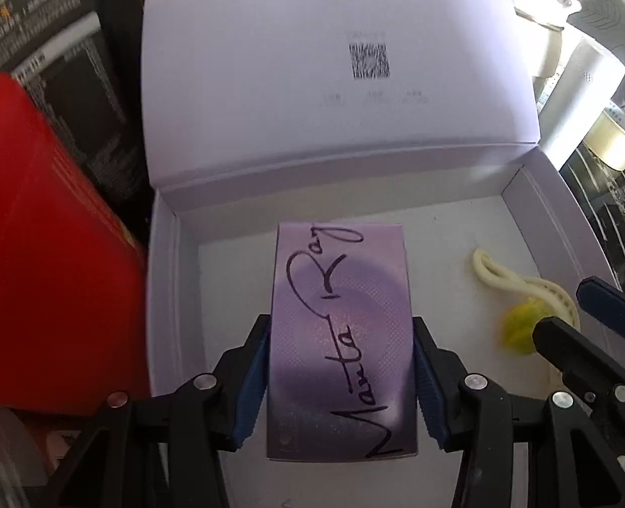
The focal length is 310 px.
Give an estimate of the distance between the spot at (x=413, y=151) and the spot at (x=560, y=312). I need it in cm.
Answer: Approx. 12.0 centimeters.
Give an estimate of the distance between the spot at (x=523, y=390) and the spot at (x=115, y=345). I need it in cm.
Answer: Approx. 20.3 centimeters.
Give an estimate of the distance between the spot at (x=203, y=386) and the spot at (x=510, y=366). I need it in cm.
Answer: Approx. 16.0 centimeters.
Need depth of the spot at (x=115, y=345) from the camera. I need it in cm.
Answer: Approx. 9.4 centimeters.
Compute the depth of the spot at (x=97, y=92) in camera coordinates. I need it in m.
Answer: Approx. 0.110 meters.
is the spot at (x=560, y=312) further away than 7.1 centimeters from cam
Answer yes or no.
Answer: Yes.
